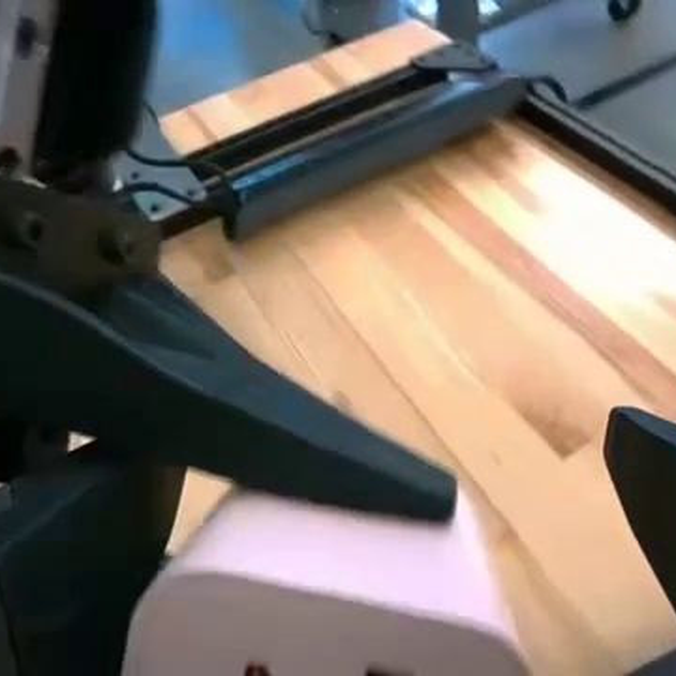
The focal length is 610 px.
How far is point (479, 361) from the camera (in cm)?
38.1
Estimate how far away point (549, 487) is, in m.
0.325
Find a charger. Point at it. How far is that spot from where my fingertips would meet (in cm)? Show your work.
Where the fingertips would meet: pixel (424, 439), depth ≈ 10.9 cm
Charger: pixel (329, 592), depth ≈ 5.8 cm
Forward = object depth - fingertip depth = 5.8 - 10.9 = -5.1 cm
Right of the fingertips ≈ -1.4 cm
Down from the fingertips ≈ 0.6 cm
Straight-line distance = √(forward² + right² + down²) = √((-5.1)² + (-1.4)² + 0.6²) = 5.3 cm
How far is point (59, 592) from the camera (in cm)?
6.7
